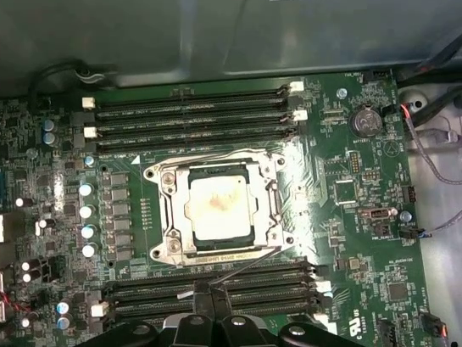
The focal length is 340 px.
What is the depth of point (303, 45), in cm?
20.4
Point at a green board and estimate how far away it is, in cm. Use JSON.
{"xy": [338, 175], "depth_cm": 24.4}
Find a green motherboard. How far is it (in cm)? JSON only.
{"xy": [152, 188], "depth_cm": 23.7}
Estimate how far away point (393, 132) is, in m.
0.25
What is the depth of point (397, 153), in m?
0.25
